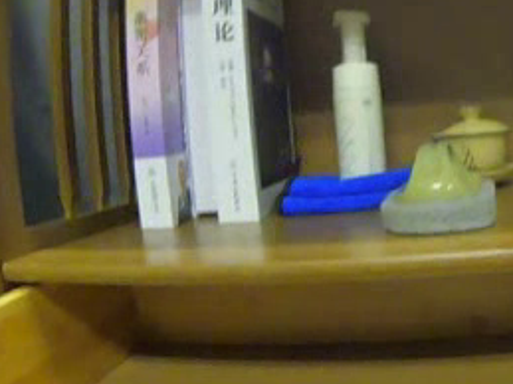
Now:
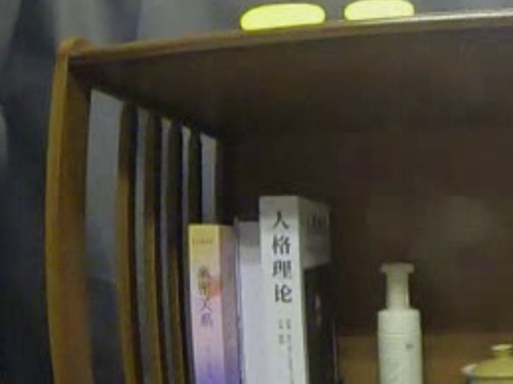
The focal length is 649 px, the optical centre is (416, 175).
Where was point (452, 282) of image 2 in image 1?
[415, 58]
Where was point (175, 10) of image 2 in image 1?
out of view
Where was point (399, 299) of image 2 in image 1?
[355, 53]
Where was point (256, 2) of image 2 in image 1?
out of view
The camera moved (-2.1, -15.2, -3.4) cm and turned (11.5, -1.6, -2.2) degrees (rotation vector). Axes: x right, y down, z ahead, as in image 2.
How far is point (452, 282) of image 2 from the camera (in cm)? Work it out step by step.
In image 1: (415, 58)
Lens distortion: too large to triangulate
Depth ≈ 72.9 cm
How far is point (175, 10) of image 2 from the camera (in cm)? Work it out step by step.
In image 1: out of view, so can't triangulate
Depth ≈ 121.1 cm
